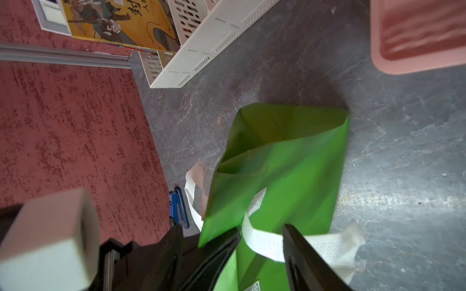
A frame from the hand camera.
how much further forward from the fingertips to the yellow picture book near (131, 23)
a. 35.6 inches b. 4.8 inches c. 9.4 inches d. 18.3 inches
c. 9.4 inches
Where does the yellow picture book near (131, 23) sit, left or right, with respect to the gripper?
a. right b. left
b. left
